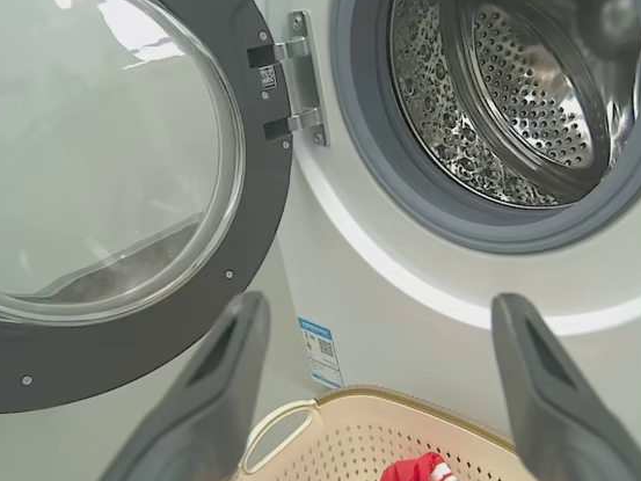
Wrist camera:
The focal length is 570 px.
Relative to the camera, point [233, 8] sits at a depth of 55 centimeters.
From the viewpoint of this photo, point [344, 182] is 65 centimeters away.
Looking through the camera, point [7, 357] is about 47 centimeters away.
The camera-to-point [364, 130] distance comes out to 61 centimeters.
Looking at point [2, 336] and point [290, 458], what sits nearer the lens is point [2, 336].
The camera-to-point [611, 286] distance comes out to 48 centimeters.
